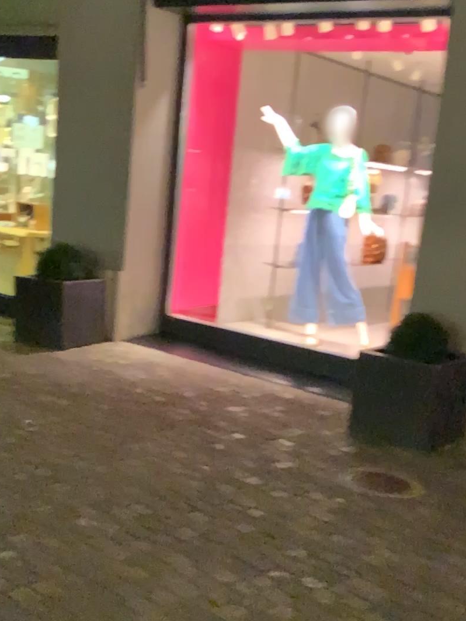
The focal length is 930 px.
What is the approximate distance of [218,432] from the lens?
4941 millimetres

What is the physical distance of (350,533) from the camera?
147 inches

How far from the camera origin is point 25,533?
3454mm

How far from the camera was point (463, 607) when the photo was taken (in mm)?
3137

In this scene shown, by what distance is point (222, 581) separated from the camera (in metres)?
3.18

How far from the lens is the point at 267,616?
2947mm

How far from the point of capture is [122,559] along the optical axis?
3.29 m
